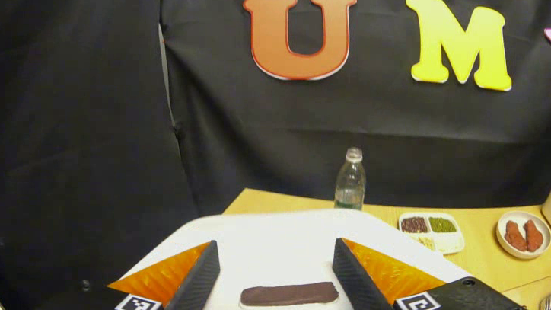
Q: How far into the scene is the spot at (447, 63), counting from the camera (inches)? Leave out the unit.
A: 18.4
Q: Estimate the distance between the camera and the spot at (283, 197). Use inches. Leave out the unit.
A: 27.1
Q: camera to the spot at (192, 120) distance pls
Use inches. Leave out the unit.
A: 28.5
